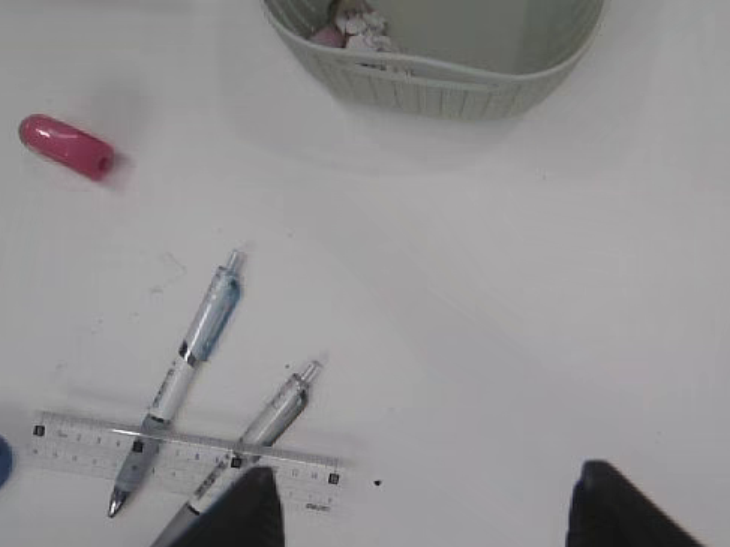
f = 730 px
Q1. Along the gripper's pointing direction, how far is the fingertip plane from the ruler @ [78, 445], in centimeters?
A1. Estimated 22.3 centimeters.

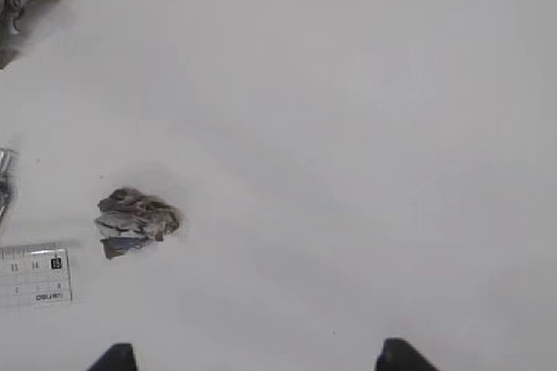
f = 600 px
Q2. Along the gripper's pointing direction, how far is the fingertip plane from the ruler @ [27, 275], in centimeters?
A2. Estimated 15.8 centimeters.

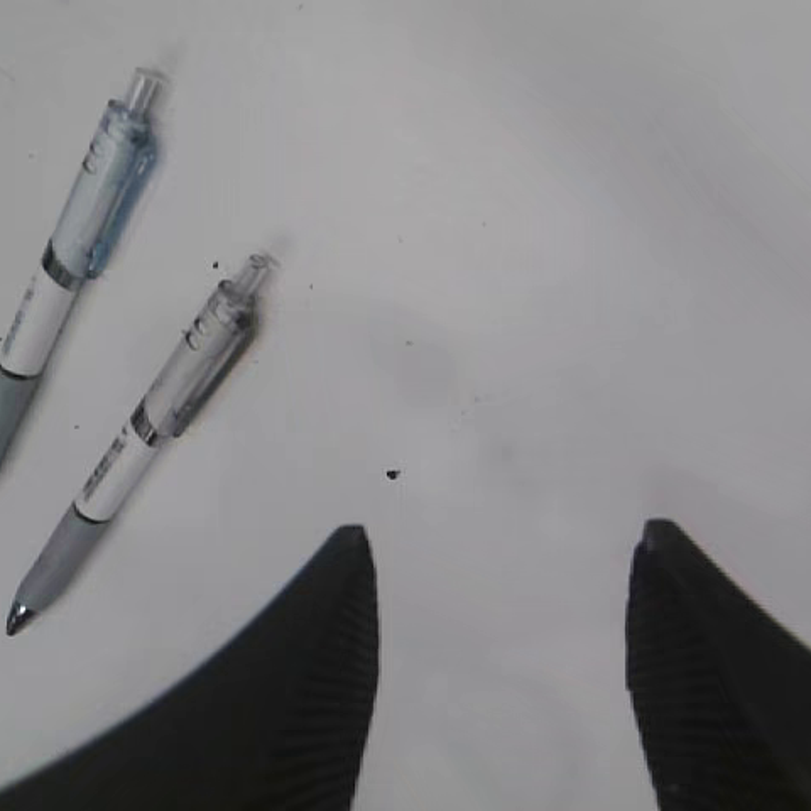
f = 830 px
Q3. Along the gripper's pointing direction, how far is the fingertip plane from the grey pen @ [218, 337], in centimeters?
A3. Estimated 11.6 centimeters.

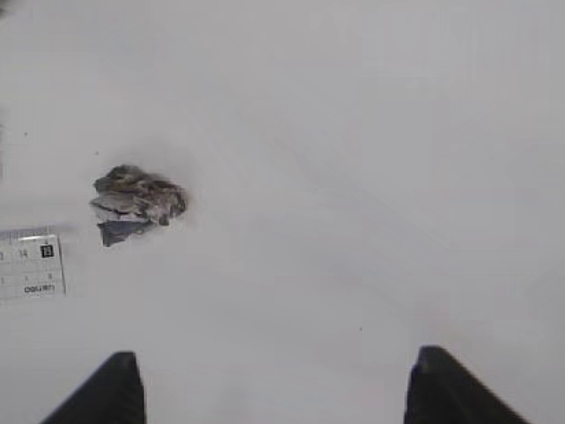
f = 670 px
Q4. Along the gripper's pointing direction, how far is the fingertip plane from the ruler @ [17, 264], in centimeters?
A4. Estimated 15.7 centimeters.

